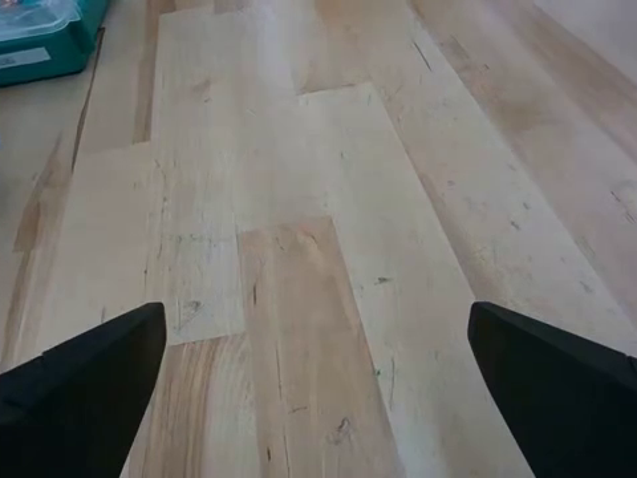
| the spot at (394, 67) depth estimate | 0.259 meters |
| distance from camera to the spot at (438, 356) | 0.154 meters |
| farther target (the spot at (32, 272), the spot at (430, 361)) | The spot at (32, 272) |
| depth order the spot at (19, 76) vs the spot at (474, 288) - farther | The spot at (19, 76) |
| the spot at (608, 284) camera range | 0.166 meters |
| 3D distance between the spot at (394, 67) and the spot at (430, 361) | 0.179 meters |
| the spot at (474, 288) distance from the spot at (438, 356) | 0.032 meters |
